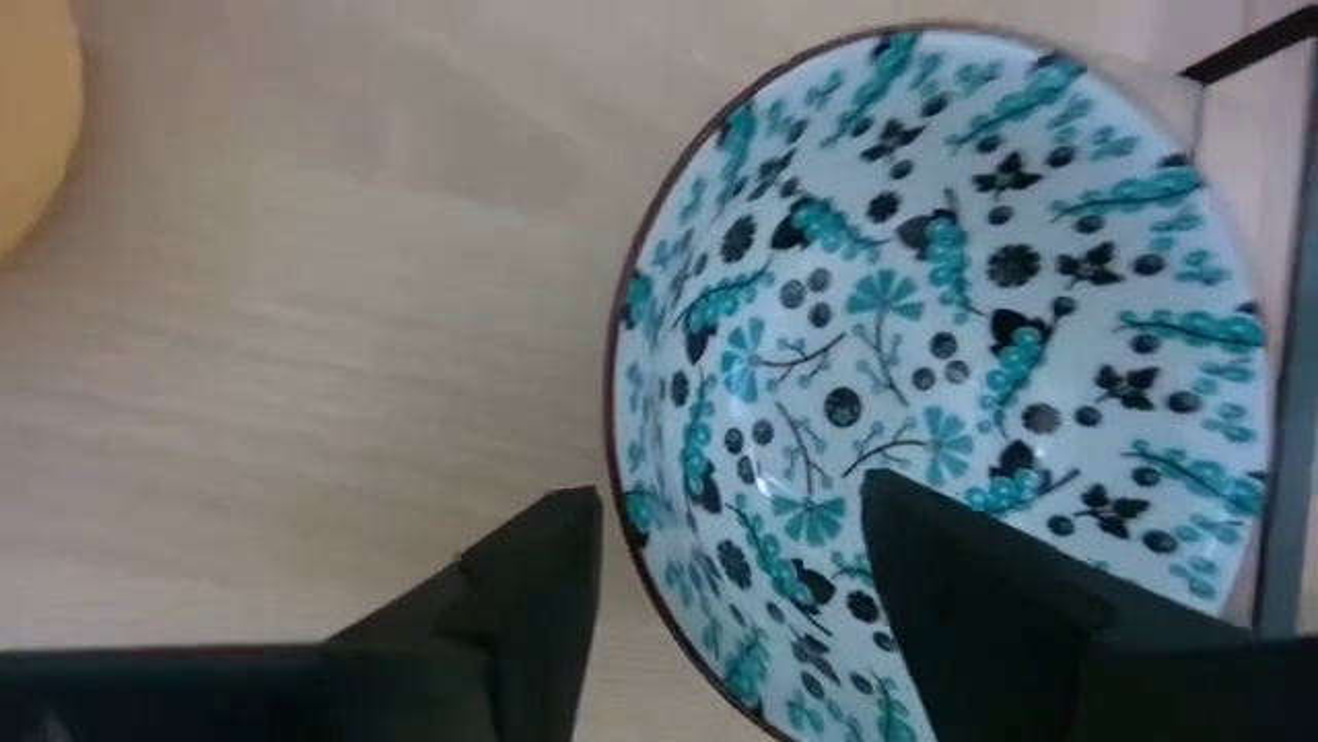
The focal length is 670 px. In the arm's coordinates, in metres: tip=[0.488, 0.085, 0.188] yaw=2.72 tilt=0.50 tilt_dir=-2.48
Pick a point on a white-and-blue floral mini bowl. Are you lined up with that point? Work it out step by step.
White-and-blue floral mini bowl: at (935, 297)
Where the gripper would land: (664, 479)
Gap right in the image: about 0.059 m
Gap up in the image: about 0.040 m
Image right, in the arm's axes = (cos(yaw), sin(yaw)) = (cos(2.72), sin(2.72)) = (-0.912, 0.409)
Image up, in the arm's axes = (-sin(yaw), cos(yaw)) = (-0.409, -0.912)
Move = gap right * image right + gap up * image up = 0.059 * (-0.912, 0.409) + 0.040 * (-0.409, -0.912) = (-0.070, -0.012) m
Target = tip + move = (0.488, 0.085) + (-0.070, -0.012) = (0.418, 0.073) m
Length of the move = sqrt((-0.070)^2 + (-0.012)^2) = 0.071 m
Lined up (within 0.02 m)? 0.071 >= 0.02, so no
